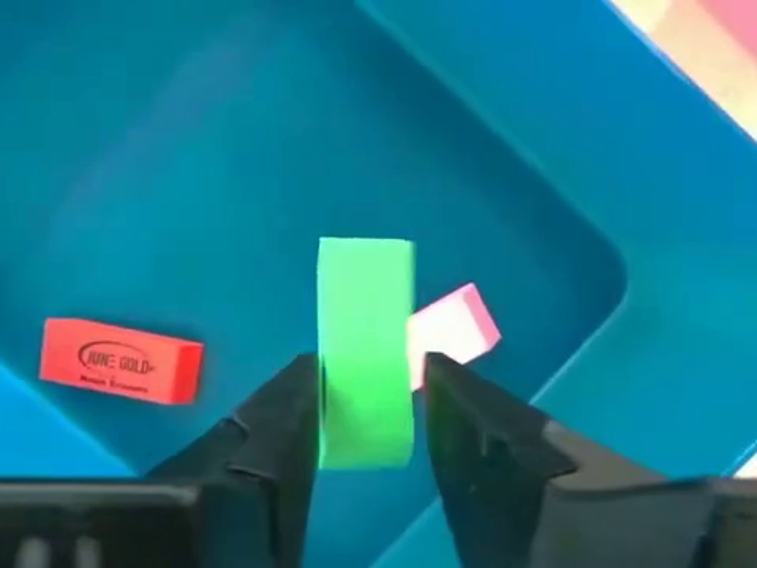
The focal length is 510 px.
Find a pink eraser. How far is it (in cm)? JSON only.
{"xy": [449, 329], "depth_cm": 16.2}
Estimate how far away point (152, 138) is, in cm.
16.5
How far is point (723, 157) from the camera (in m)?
0.109
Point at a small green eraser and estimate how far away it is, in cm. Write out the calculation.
Position in the image: (365, 266)
Edges: (365, 239), (365, 467)
Apparent span = 467 - 239 = 228 px
True span: about 4.4 cm
Distance from the camera = focal length * true span / apparent span = 510 * 4.4 / 228 = 9.8 cm
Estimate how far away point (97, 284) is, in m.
0.169
